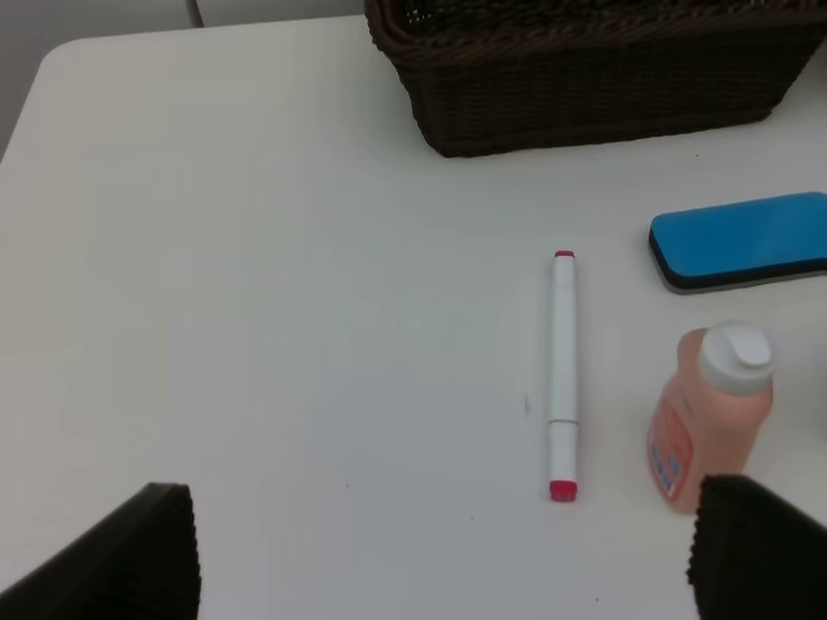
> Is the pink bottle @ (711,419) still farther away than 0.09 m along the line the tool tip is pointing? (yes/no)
yes
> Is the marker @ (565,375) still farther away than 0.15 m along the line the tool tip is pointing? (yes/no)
yes
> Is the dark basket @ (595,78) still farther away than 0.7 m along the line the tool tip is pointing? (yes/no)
no
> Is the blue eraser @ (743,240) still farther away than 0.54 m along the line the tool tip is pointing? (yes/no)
no
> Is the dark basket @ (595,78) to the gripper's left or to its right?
right
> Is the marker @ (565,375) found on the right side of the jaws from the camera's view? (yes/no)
yes
